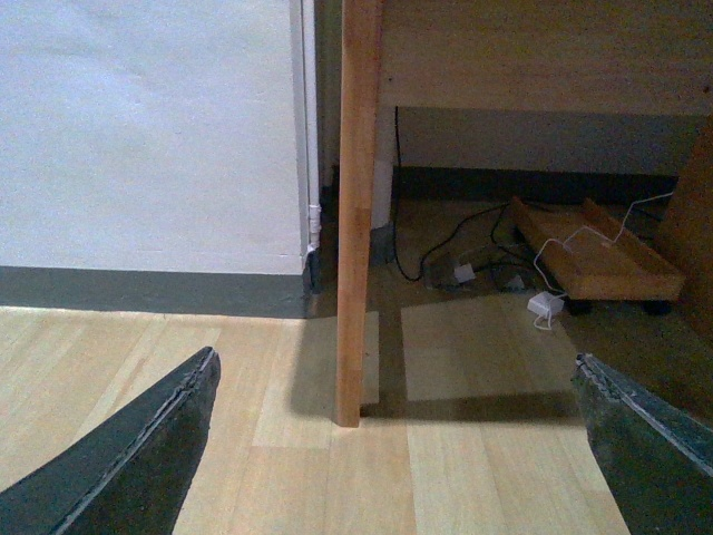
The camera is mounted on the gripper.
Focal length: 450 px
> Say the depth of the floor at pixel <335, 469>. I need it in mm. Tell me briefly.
658mm or so.
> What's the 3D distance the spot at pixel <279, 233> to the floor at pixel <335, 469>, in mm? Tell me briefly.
approx 458mm
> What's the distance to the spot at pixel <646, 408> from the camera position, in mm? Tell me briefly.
Close to 80mm.
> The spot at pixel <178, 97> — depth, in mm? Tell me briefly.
Depth: 750mm.
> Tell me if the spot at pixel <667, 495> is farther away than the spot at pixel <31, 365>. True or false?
False
